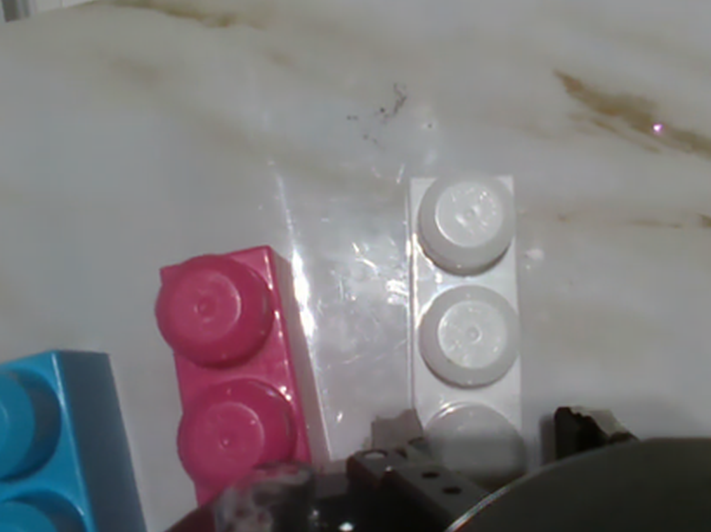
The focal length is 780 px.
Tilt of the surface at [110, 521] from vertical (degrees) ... 0
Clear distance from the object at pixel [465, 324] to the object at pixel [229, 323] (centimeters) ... 2.8
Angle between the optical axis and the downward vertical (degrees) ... 8
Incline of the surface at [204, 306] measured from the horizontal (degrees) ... 3
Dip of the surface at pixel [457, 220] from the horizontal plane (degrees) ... 4
